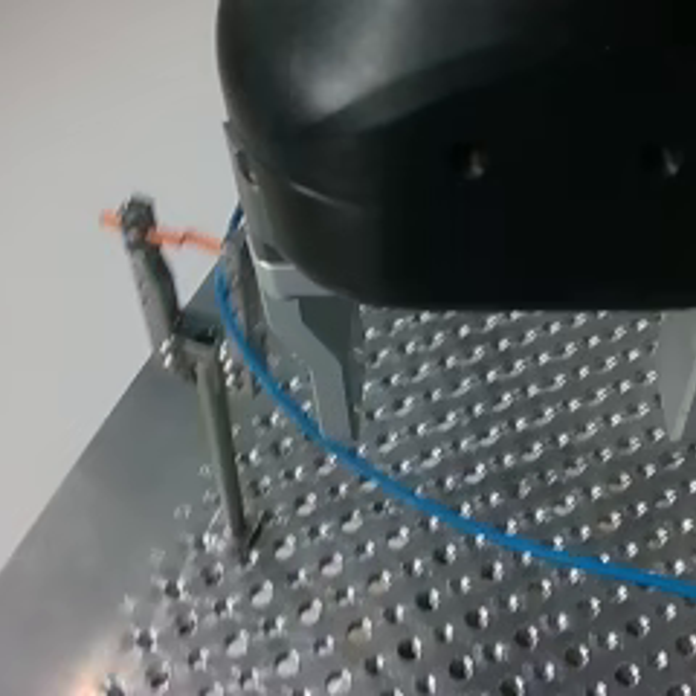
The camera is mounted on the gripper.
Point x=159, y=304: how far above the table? Approximately 14.0 centimetres.
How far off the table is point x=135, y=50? Approximately 0.0 centimetres.
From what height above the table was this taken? Approximately 32.6 centimetres.
